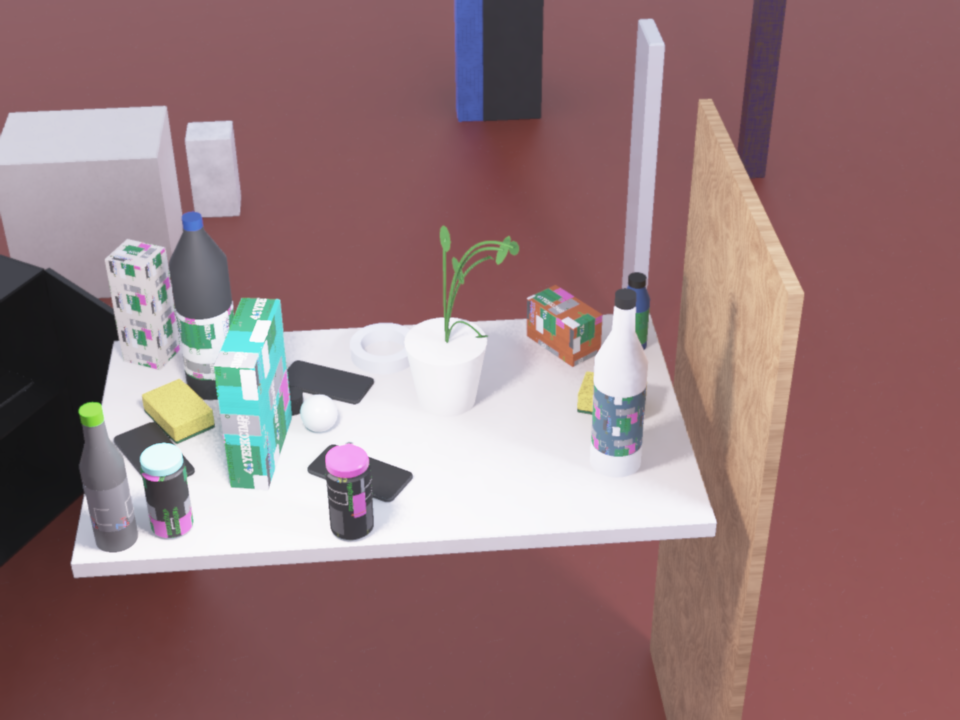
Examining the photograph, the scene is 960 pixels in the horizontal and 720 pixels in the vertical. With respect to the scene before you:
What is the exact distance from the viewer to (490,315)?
405.1cm

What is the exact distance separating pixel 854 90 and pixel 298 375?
332.9cm

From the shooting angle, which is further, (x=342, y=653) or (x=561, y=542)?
(x=342, y=653)

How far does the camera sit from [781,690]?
2973 mm

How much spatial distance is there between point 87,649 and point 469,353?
129.2 centimetres

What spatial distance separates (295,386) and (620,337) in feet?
1.89

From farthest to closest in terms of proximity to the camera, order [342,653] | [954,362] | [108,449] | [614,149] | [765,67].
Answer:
[614,149]
[765,67]
[954,362]
[342,653]
[108,449]

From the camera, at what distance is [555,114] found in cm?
501.9

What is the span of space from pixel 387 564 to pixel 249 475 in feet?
3.77

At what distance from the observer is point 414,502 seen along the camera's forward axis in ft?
7.07

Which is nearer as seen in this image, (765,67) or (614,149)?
(765,67)

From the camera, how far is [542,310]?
2.42 metres

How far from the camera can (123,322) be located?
238.8cm

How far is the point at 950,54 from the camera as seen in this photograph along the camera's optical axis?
212.07 inches

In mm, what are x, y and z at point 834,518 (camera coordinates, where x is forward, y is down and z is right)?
(3383, 361, 808)

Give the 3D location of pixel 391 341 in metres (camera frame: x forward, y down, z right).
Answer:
(2.482, -0.031, -0.148)

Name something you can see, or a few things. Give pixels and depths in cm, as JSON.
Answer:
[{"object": "bottle", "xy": [200, 303], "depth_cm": 224.6}, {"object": "box", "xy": [564, 325], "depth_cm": 239.1}]

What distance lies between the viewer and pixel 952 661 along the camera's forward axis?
3033mm
